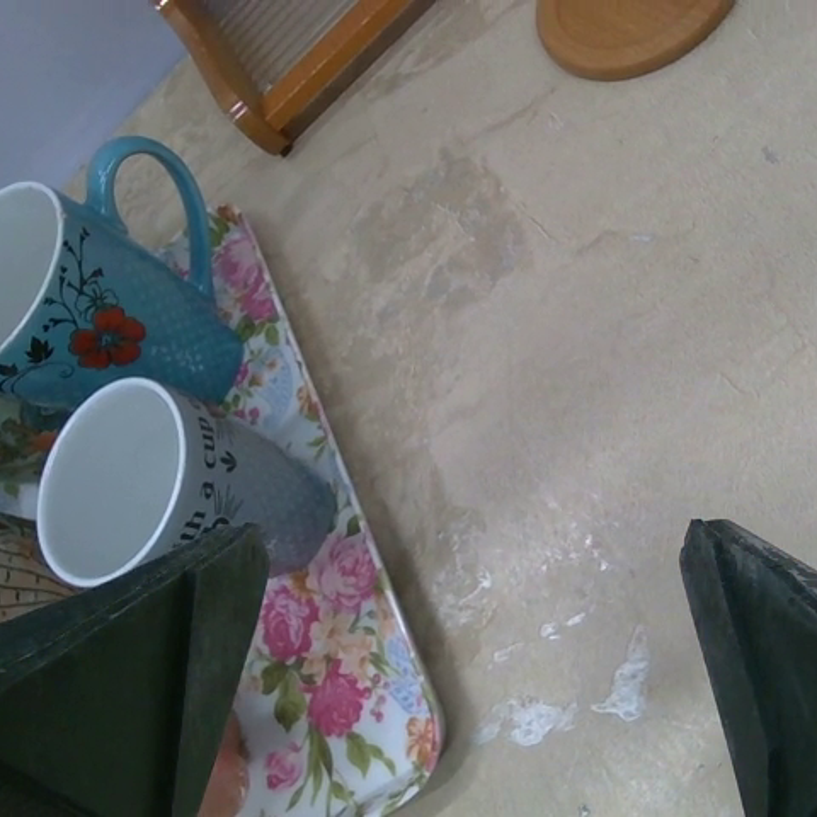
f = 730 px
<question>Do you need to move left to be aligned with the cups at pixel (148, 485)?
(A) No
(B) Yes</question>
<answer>(B) Yes</answer>
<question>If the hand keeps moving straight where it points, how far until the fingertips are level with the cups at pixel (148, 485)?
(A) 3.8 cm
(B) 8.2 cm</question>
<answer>(B) 8.2 cm</answer>
